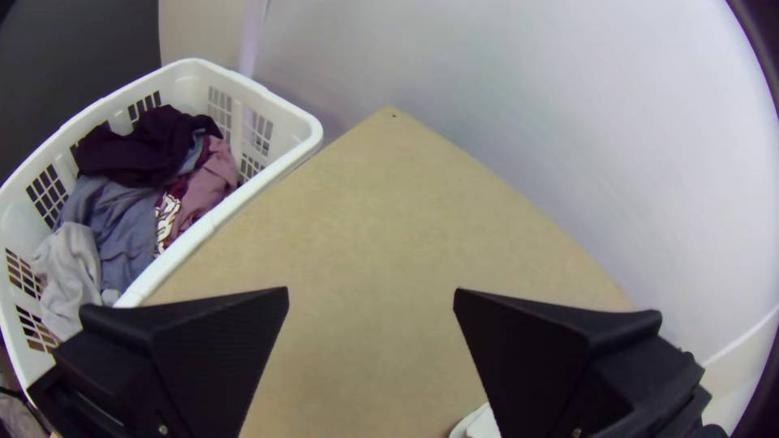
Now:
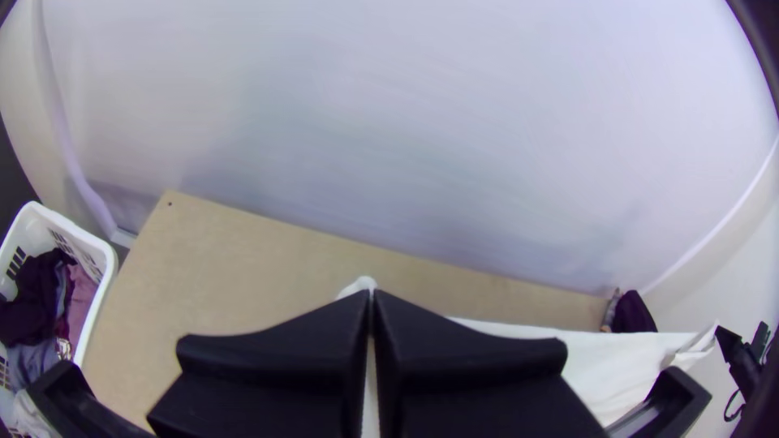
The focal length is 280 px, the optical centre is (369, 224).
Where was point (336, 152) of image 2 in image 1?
[545, 137]
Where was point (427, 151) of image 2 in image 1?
[605, 162]
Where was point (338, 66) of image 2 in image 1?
[574, 74]
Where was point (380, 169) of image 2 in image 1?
[569, 164]
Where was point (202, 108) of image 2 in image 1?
[452, 55]
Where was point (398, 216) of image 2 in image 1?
[562, 211]
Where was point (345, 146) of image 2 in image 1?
[554, 135]
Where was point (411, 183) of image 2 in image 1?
[584, 185]
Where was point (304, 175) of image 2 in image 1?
[510, 147]
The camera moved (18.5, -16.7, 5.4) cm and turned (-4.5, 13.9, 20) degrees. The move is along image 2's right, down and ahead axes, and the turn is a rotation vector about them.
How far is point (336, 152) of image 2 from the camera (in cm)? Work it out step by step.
Same point in image 1: (545, 137)
Lens distortion: too large to triangulate
Depth: about 40.3 cm
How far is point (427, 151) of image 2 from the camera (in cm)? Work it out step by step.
Same point in image 1: (605, 162)
Lens distortion: too large to triangulate
Depth: about 39.0 cm
